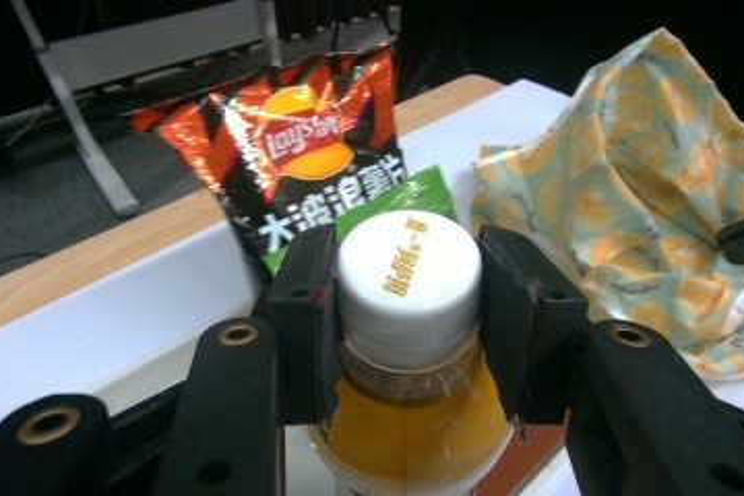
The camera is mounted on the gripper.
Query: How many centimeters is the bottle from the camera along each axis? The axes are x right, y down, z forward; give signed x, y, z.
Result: 1.0, 4.3, 10.0
